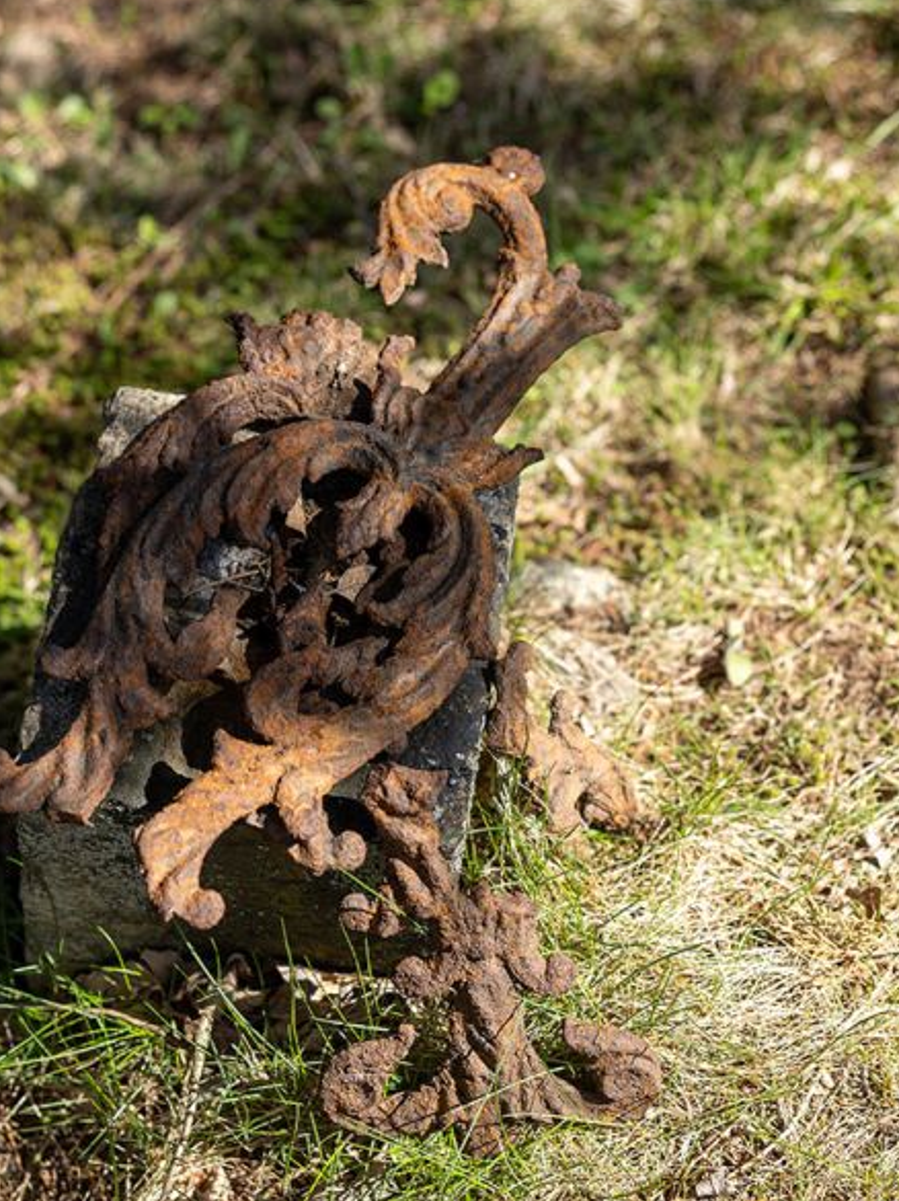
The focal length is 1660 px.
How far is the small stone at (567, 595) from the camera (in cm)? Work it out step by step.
Edge pixels: (517, 588), (628, 593)
True size ≈ 21.0 cm
Size in pixels = sqrt((628 - 517)^2 + (593 - 588)^2) = 111 px
Distance from the camera = focal length * true size / size in pixels = 1660 * 21.0 / 111 = 314.1 cm
